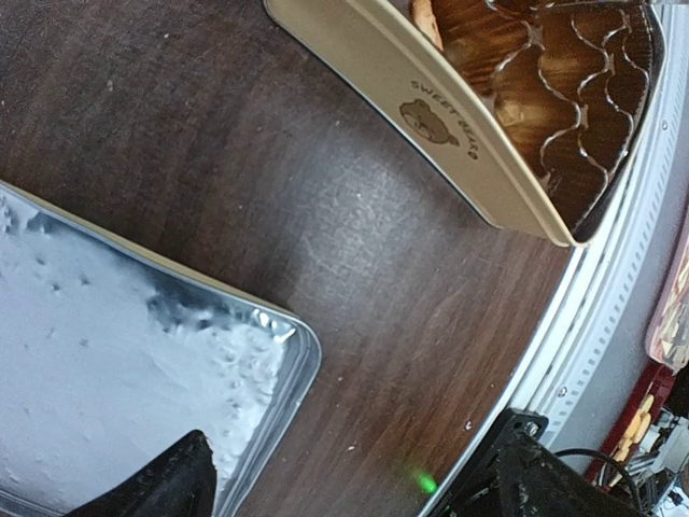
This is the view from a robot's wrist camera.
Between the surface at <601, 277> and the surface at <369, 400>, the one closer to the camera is the surface at <369, 400>.
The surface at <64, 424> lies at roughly 13 centimetres from the camera.
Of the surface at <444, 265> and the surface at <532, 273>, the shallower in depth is the surface at <444, 265>.
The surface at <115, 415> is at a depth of 14 centimetres.
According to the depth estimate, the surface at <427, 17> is 11 centimetres from the camera.
